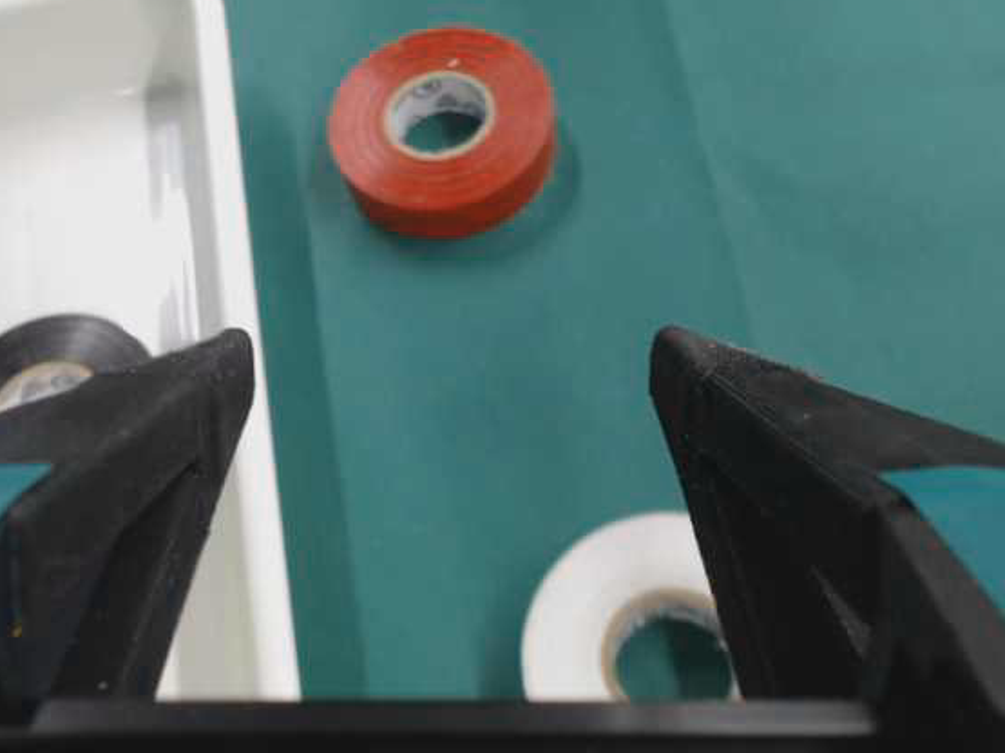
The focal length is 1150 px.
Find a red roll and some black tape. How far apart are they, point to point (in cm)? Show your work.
Red roll: pixel (453, 192), depth ≈ 36.1 cm
Black tape: pixel (47, 355), depth ≈ 35.1 cm
Difference across the image ≈ 13.4 cm
Depth difference = 36.1 − 35.1 = 1.0 cm
Straight-line distance = √(difference across the image² + depth difference²) = √(13.4² + 1.0²) = 13.4 cm
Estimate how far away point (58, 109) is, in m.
0.424
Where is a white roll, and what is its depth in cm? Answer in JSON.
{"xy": [634, 572], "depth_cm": 29.8}
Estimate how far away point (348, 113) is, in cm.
38.3
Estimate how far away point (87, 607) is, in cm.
13.0
